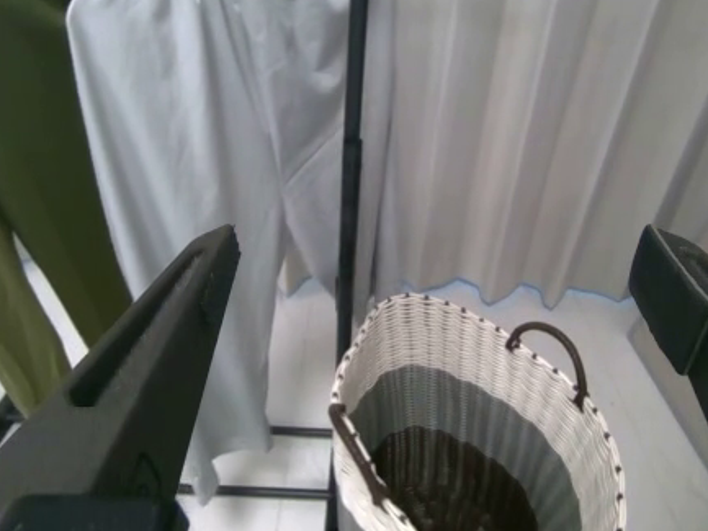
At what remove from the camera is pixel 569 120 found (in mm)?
1309

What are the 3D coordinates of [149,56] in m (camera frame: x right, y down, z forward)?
(-0.191, -0.197, 0.507)

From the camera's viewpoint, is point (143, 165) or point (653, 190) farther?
point (653, 190)

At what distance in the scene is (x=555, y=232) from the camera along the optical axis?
4.924 ft

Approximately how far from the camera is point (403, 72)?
1.218 metres

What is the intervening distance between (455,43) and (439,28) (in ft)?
0.163

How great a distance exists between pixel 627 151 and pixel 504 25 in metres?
0.515

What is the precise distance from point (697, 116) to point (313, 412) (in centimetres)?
124.3

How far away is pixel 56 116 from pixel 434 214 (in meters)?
0.992

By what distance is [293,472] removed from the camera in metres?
1.108

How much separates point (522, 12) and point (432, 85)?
0.254m

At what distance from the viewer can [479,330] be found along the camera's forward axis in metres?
0.852

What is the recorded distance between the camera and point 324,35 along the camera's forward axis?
2.064 feet

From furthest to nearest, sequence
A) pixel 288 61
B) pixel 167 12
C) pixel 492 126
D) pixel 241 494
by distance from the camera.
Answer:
pixel 492 126 → pixel 241 494 → pixel 288 61 → pixel 167 12

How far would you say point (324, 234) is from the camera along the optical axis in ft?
2.648

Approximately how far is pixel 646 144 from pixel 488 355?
2.932ft

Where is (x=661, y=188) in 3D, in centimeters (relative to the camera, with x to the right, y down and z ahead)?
(89.0, -22.3, 145.3)

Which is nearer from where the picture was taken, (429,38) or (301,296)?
(429,38)

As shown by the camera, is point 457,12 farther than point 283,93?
Yes

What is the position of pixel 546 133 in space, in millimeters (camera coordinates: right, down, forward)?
(498, -342, 1322)

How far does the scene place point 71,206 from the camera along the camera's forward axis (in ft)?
2.275

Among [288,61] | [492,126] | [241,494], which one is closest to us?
[288,61]

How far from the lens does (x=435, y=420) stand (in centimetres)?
102.2
